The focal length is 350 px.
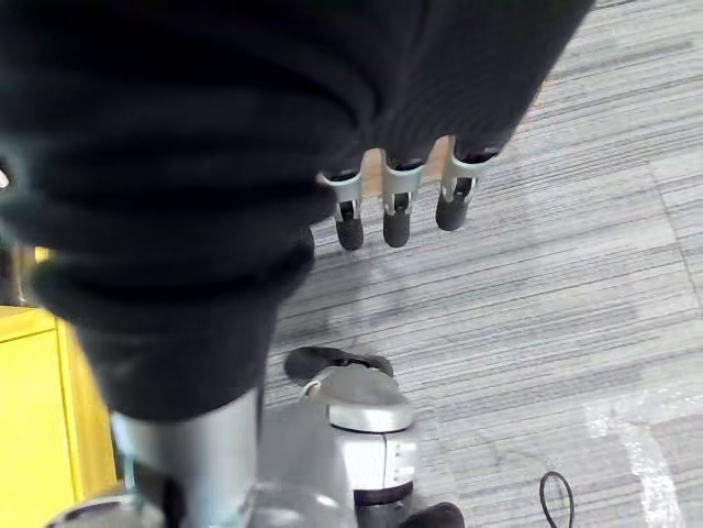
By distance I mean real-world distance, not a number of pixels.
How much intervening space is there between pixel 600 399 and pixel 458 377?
23.9 cm

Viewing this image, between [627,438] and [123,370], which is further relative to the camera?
[627,438]

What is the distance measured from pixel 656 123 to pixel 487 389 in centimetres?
59.5

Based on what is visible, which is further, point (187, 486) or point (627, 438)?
point (627, 438)

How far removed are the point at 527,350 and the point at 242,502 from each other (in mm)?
620

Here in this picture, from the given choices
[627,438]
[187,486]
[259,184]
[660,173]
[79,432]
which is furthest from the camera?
[660,173]

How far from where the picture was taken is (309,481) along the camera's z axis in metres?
0.215

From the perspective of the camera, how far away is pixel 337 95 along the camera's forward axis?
62mm

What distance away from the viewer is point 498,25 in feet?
0.218

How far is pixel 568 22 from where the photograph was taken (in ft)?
0.223

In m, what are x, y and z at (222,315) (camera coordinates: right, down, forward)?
(-0.021, 0.006, 0.065)

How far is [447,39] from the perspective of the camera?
0.066 meters

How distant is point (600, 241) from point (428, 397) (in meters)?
0.420

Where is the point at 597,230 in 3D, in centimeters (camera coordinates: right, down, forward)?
(47.8, -9.2, 63.5)

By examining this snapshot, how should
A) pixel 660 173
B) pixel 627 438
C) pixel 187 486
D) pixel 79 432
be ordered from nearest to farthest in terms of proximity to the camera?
pixel 187 486
pixel 79 432
pixel 627 438
pixel 660 173

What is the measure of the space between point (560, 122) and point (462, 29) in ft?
2.523

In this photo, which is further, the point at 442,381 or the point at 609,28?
the point at 609,28

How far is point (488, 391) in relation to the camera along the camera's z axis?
61.6 cm

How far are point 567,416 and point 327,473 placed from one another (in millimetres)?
558

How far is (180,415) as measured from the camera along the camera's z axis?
0.272 feet

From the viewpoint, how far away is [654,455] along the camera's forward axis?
582mm

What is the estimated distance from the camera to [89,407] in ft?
1.550

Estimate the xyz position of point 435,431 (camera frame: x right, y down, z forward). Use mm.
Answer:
(178, 266, 616)
